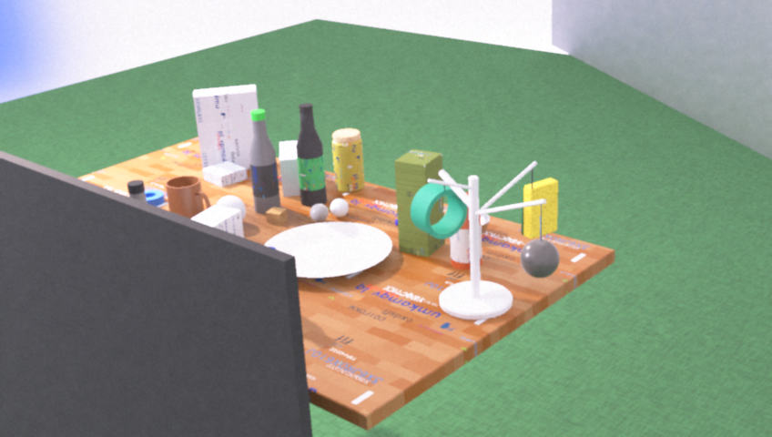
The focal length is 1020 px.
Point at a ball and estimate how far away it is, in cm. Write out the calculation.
Position in the image: (540, 259)
Endpoints: (526, 244), (553, 271)
Size in the image = √((553 - 526)² + (271 - 244)²) = 38 px
Actual size ≈ 6.0 cm
Distance = focal length × actual size / size in the image = 1020 × 6.0 / 38 = 161.1 cm
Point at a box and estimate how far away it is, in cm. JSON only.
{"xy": [407, 186], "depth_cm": 198.6}
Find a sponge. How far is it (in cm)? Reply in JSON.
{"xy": [533, 212], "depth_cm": 184.6}
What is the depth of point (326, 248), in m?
2.079
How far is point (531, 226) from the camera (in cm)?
185.4
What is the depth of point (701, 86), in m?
5.316
